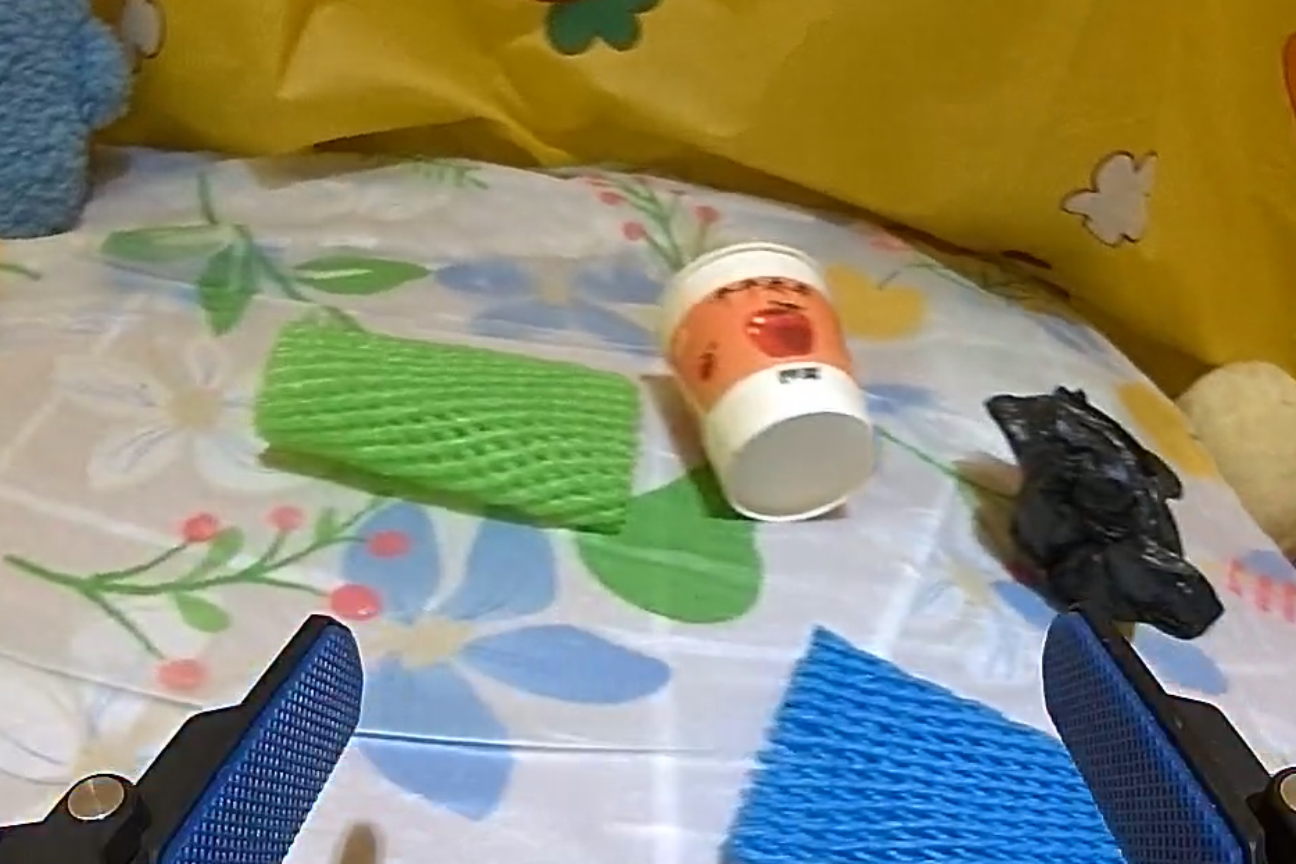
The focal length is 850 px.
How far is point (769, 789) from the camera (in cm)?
18.7
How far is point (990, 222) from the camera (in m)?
0.461
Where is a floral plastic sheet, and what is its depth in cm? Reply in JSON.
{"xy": [0, 534], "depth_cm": 17.9}
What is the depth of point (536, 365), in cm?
28.3
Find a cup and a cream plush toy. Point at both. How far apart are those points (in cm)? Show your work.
Cup: pixel (748, 322), depth ≈ 28.6 cm
Cream plush toy: pixel (1249, 415), depth ≈ 45.5 cm
Gap in the image plane ≈ 33.3 cm
Depth gap = 45.5 − 28.6 = 16.9 cm
Distance = √(gap in the image plane² + depth gap²) = √(33.3² + 16.9²) = 37.3 cm
